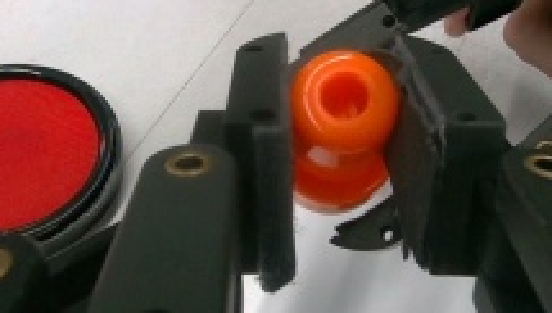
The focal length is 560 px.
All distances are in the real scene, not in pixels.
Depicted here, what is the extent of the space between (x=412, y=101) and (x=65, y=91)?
13.6cm

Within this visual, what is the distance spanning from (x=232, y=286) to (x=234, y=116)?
29 mm

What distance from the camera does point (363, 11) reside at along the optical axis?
0.134 metres

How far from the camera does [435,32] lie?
252 mm

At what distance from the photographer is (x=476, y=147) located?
0.080 m

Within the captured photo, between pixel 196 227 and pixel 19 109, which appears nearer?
pixel 196 227

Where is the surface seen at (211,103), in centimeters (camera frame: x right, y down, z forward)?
(-2.4, -2.0, 21.2)

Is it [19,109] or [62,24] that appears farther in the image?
[62,24]

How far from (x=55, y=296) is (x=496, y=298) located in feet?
0.192

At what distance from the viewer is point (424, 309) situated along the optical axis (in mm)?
182

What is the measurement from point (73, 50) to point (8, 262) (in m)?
0.169

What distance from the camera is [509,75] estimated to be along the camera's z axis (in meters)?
0.245

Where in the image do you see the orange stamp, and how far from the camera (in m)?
[342, 101], 0.103 m

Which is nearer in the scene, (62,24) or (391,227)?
(391,227)

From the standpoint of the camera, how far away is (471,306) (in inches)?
7.28

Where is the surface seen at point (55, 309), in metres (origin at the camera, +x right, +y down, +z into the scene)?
(-0.026, 0.018, 0.068)

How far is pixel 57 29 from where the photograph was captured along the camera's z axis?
0.719 ft

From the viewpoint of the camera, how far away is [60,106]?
0.187 meters
